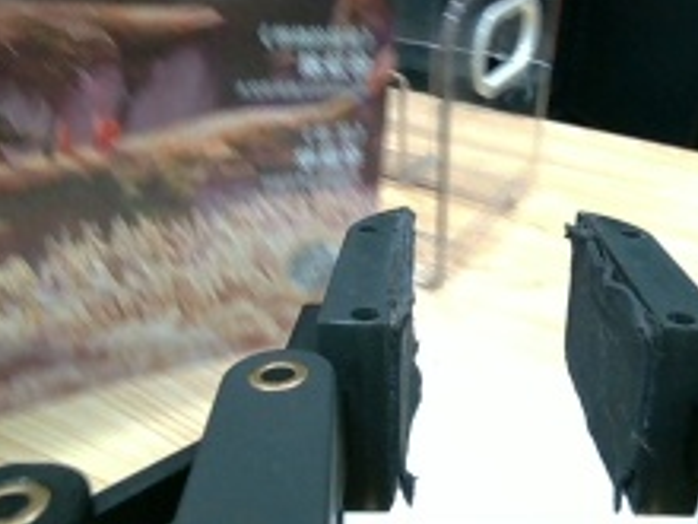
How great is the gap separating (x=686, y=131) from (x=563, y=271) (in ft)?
4.71

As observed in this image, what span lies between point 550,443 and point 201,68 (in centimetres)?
19.0

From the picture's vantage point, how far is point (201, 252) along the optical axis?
0.912 feet

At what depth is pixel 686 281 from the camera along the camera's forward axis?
0.261 ft

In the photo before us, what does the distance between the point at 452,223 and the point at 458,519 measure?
211 millimetres

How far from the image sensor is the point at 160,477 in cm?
7.1

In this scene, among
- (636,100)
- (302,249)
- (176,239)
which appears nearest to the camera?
(176,239)

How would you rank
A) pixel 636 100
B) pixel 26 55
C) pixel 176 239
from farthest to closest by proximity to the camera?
pixel 636 100 → pixel 176 239 → pixel 26 55

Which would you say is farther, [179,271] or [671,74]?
[671,74]

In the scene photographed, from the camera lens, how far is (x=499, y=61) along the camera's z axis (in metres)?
0.34

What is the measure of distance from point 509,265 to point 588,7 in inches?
70.48

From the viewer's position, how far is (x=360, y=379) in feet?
0.25

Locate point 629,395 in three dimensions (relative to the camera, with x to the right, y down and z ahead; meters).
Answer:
(0.033, 0.016, 0.079)

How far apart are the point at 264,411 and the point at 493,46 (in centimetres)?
29.8

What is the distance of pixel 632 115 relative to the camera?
1.78m

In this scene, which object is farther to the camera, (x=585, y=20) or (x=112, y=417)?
(x=585, y=20)

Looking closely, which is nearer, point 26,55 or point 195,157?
point 26,55

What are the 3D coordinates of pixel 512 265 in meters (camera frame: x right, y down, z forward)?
(0.091, 0.002, 0.375)

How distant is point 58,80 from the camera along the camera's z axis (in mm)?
222

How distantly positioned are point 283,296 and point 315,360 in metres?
0.23

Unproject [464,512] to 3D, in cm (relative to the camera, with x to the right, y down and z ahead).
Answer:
(4.1, 8.8, 24.0)

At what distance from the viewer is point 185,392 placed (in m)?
0.30

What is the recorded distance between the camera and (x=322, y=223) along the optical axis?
0.30 m
